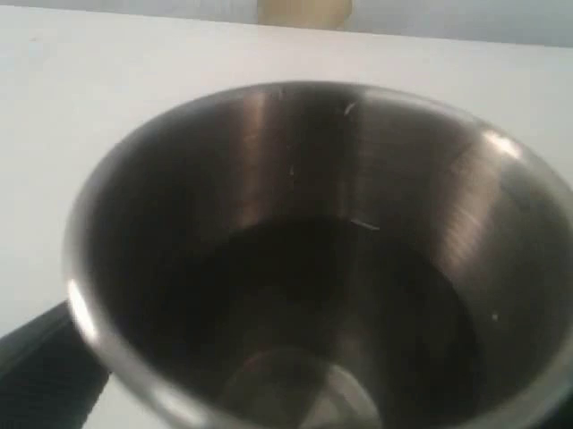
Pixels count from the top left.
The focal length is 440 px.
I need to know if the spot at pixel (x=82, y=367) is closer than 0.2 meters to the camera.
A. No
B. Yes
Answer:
B
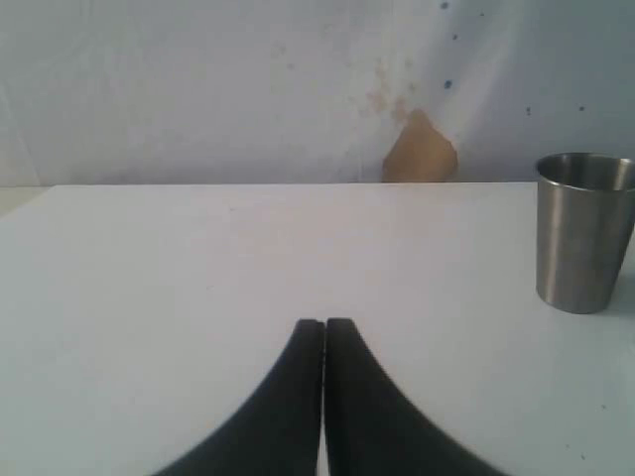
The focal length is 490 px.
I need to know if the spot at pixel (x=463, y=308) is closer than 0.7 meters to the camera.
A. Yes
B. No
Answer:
A
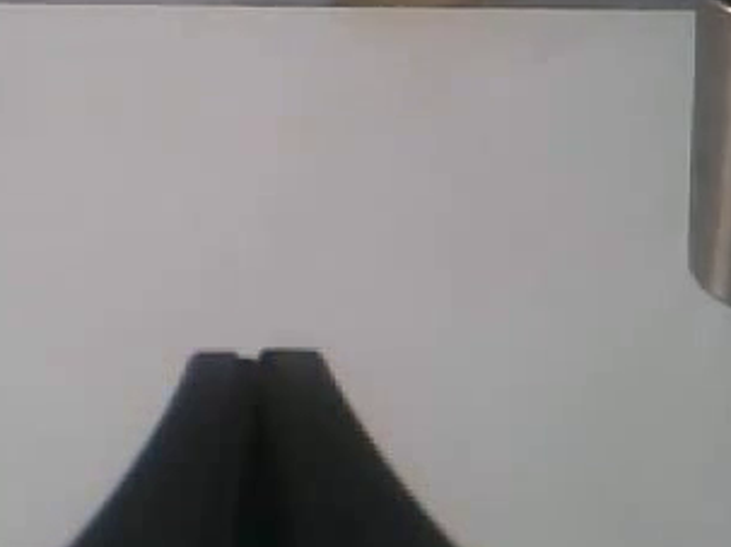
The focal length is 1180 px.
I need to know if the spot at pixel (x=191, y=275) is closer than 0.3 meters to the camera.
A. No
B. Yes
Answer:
A
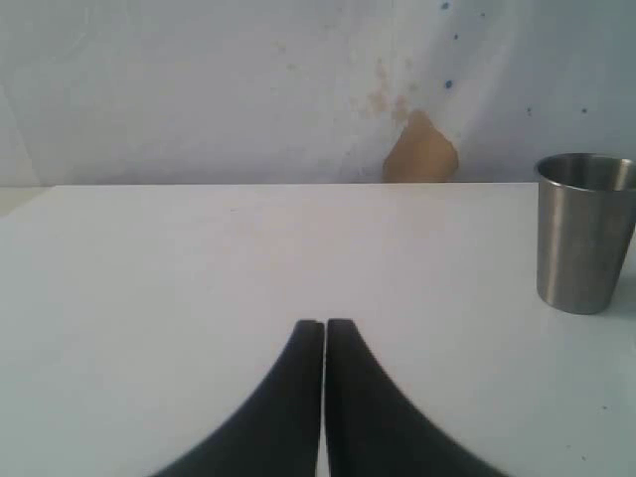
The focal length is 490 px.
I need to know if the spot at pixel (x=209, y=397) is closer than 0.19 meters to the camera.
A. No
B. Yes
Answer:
A
